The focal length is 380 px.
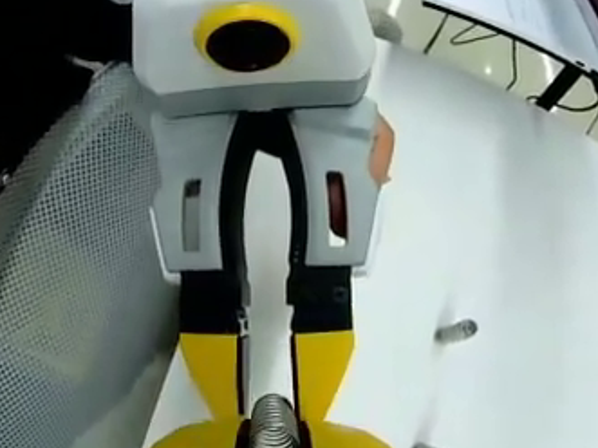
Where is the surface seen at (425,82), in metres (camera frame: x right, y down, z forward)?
(0.168, -0.188, 0.461)

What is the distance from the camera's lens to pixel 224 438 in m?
0.090

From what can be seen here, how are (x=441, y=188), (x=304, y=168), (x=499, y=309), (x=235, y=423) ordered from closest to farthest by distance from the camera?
(x=235, y=423)
(x=304, y=168)
(x=499, y=309)
(x=441, y=188)

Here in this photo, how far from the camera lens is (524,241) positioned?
1.262 feet

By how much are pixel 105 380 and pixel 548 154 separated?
1.924ft

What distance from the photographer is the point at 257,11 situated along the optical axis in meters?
0.084

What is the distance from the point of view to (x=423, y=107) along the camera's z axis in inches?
17.37

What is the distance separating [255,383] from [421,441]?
0.162m

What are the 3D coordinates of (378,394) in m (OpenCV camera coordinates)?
(0.072, 0.148, 0.307)

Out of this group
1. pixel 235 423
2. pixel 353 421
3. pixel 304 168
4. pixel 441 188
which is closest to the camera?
pixel 235 423

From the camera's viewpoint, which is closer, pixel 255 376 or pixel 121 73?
pixel 121 73

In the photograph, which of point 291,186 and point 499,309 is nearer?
point 291,186

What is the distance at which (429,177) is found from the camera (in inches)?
15.76

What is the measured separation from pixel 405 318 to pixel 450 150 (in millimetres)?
208

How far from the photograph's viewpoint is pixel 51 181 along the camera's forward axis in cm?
21.0

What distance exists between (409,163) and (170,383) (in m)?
0.326

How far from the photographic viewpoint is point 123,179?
263mm

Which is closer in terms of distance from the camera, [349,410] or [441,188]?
[349,410]

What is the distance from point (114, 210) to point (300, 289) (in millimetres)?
195

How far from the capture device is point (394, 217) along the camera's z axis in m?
0.375

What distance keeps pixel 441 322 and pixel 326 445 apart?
0.286m

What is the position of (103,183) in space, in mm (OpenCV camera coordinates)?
(-139, -31, 249)

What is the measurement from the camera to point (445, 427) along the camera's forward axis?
0.299 metres
